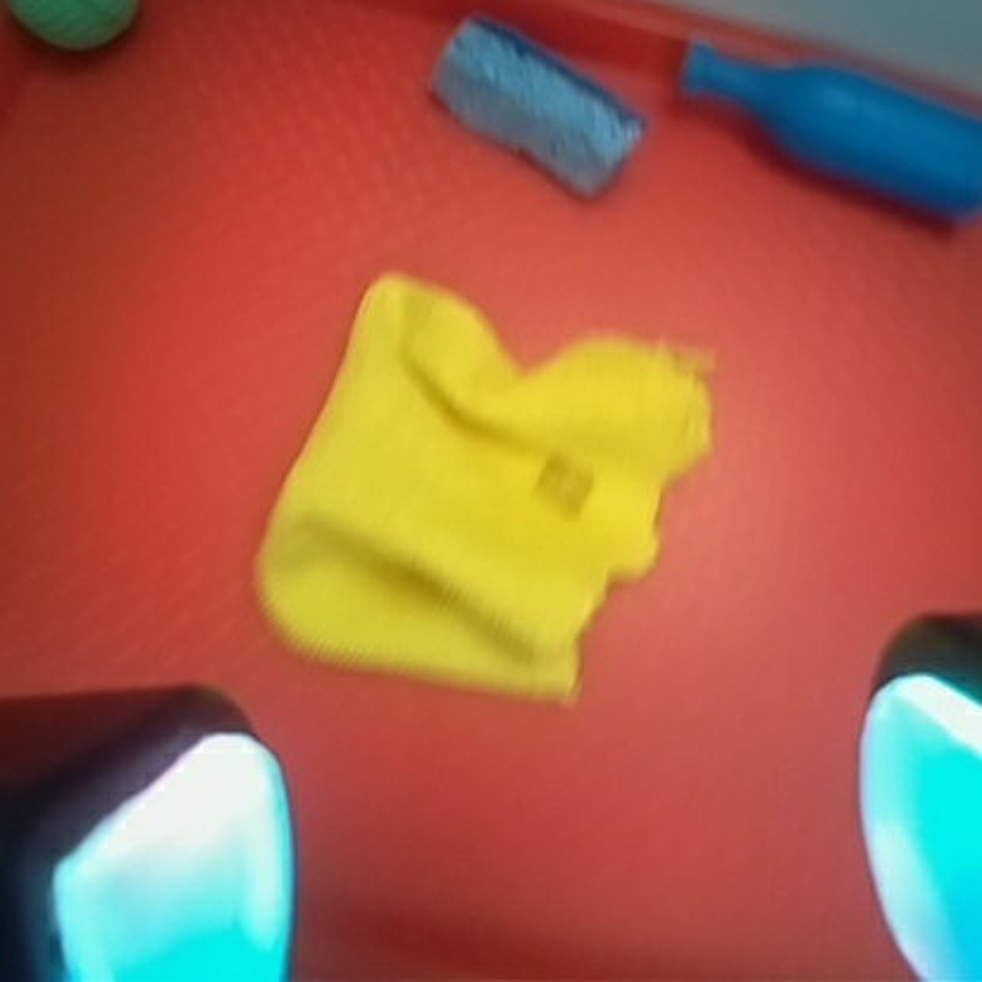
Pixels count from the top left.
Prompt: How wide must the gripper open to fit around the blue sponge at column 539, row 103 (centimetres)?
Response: Probably around 3 cm.

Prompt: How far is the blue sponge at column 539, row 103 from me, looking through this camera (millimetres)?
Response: Roughly 255 mm.

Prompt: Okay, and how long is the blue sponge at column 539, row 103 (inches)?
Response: Around 3 in long.

